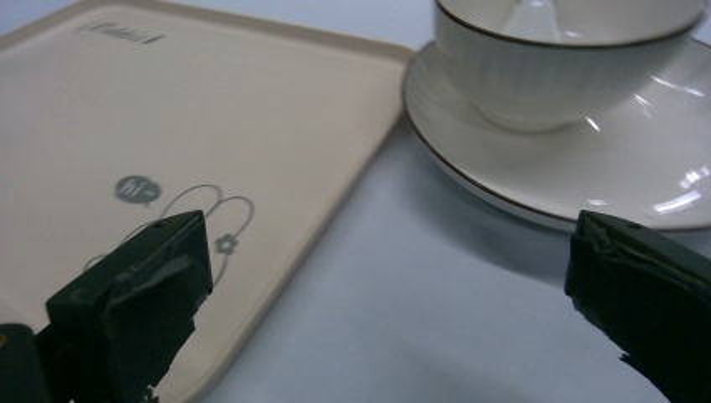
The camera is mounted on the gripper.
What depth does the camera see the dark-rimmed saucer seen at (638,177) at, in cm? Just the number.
18.1
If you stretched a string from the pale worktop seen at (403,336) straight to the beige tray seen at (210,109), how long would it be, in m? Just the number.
0.198
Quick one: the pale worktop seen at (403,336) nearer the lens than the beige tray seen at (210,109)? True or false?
True
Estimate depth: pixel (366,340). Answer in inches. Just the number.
5.8
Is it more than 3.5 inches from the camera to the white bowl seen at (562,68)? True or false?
True
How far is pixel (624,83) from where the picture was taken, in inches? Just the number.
5.8
